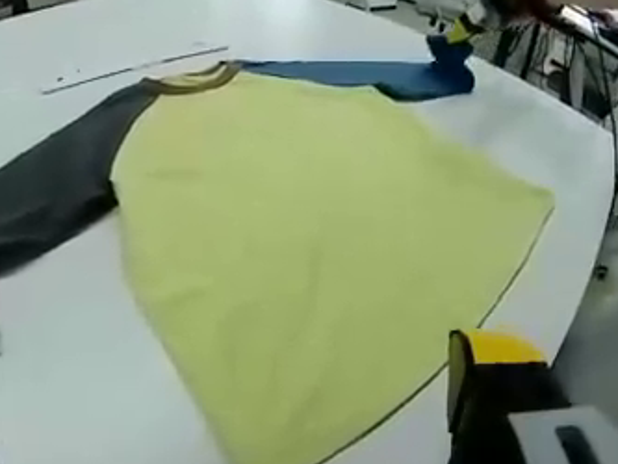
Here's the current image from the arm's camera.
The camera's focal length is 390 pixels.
Q1. I'd like the distance from the camera to the thin pale strip near (128, 71). (in inches) Leave out the unit.
A1. 17.6

Q2. Depth estimate for the point at (216, 123), please. (in inches) Leave out the unit.
A2. 14.5

Q3. The point at (403, 138) is how far from the camera (inches)? Leave out the unit.
A3. 15.7

Q4. Is the point at (362, 108) at less than 30 inches from the camera?
A4. Yes.

Q5. Nearer to camera: the point at (73, 255), or the point at (67, 97)?
A5. point at (73, 255)

Q6. Which is closest to the camera between the point at (8, 242) and the point at (392, 56)?
A6. point at (8, 242)

